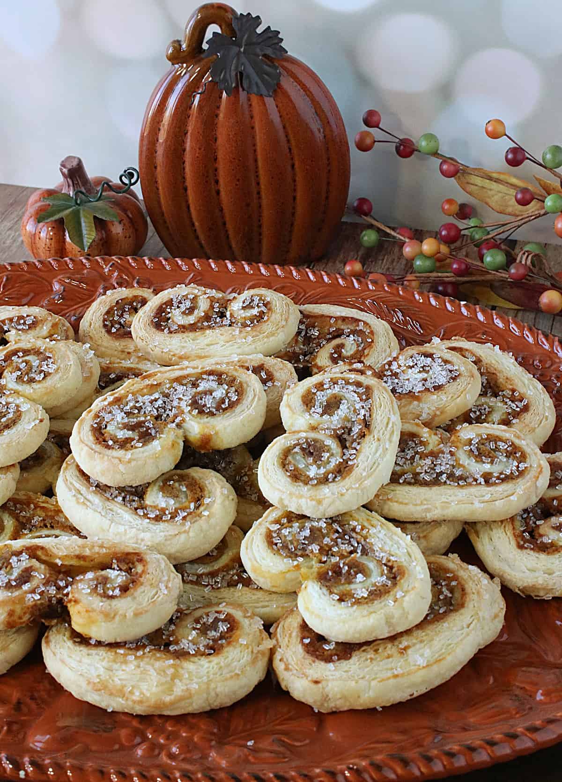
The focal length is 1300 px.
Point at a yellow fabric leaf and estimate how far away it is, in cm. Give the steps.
Location: (498, 191)
Edge pixels: (456, 175), (543, 207)
Size in pixels = √((543 − 456)² + (207 − 175)²) = 93 px
Actual size ≈ 4.9 cm
Depth = focal length × actual size / size in pixels = 1300 × 4.9 / 93 = 68.5 cm
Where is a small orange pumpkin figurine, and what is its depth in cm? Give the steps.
Location: (84, 216)
Edge pixels: (21, 222), (143, 211)
Size in pixels = √((143 − 21)² + (222 − 211)²) = 122 px
Actual size ≈ 6.6 cm
Depth = focal length × actual size / size in pixels = 1300 × 6.6 / 122 = 70.3 cm
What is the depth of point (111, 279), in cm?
62.8
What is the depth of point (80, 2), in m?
0.73
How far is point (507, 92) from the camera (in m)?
0.69
